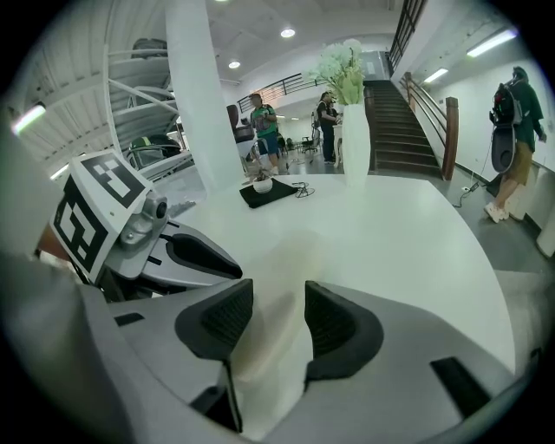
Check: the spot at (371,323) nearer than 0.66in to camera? Nope
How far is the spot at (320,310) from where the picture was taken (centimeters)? I'd say 7.2cm.
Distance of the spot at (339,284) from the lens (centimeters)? Estimated at 13.4cm.
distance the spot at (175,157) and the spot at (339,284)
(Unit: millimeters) Roughly 1142mm in a straight line.
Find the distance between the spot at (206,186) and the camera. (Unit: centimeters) Its depth is about 90.0cm.
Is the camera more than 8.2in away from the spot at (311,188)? Yep
